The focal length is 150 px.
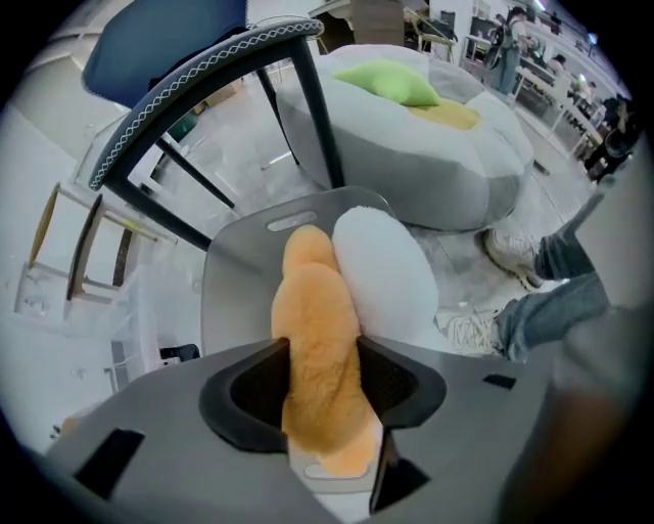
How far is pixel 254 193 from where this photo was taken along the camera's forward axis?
0.539 metres

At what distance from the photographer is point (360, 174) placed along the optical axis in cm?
28.3

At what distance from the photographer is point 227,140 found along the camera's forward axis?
0.811 meters

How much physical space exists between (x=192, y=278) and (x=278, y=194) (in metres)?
0.449

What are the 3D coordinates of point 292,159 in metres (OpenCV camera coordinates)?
(-0.120, -0.432, 0.563)

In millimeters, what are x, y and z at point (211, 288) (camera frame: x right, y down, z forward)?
(-150, 33, 183)

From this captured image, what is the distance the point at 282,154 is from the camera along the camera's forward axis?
1.933 feet

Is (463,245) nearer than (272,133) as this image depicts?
Yes

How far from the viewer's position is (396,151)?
22.4 cm

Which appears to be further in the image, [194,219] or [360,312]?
[194,219]

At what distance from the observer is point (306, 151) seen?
1.087ft

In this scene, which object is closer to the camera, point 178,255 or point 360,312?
point 360,312

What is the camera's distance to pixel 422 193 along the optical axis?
10.56 inches

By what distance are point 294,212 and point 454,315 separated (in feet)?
1.349

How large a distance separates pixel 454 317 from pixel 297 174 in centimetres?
65.4

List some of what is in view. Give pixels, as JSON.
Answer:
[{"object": "plump white pillow", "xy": [383, 271]}, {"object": "long orange plush pillow", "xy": [312, 329]}]

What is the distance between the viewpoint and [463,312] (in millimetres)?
290

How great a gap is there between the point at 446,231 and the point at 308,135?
42.8 cm
